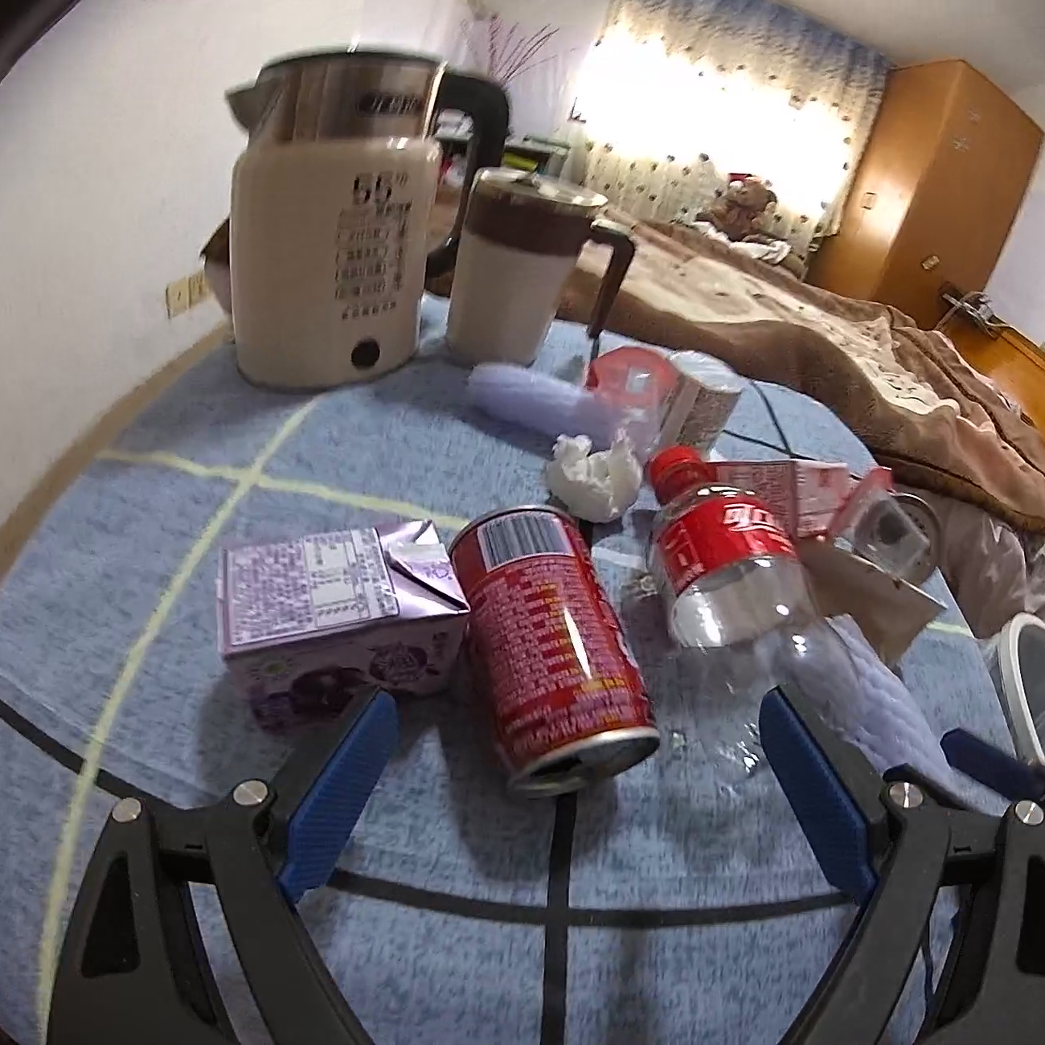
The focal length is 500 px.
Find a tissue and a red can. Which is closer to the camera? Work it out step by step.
Tissue: pixel (592, 475), depth ≈ 22.3 cm
Red can: pixel (559, 644), depth ≈ 13.5 cm
Compare the depths: 13.5 < 22.3
Answer: red can
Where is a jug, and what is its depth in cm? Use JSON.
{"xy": [519, 266], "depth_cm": 27.4}
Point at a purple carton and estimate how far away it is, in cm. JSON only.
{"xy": [334, 612], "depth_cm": 11.6}
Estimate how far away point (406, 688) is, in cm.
15.0
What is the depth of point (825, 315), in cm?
144.9
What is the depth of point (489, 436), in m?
0.270
